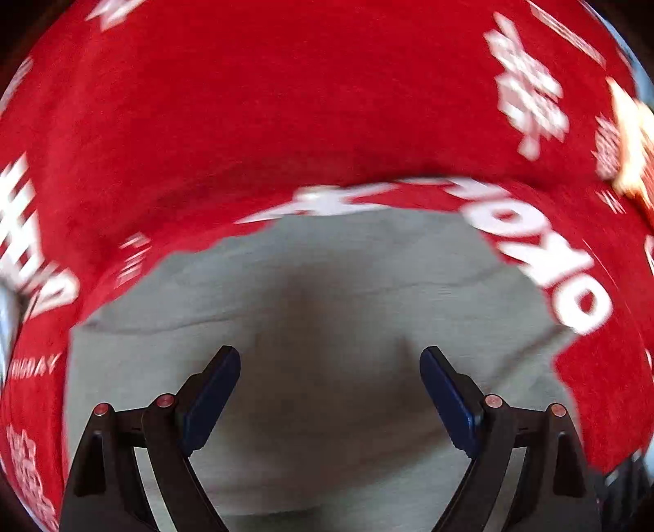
(1) Give me the range from the camera to the surface at (391,413). Reply in plain English.
Solution: Around 13.0 centimetres.
(2) Find the depth of the surface at (359,412). Reply in plain English.
Solution: The depth is 13.3 centimetres.
(3) Depth ordering question: the surface at (217,154) in front of the surface at (293,181) relative to the camera? Write 1 for yes and 0 for no.
Solution: 1
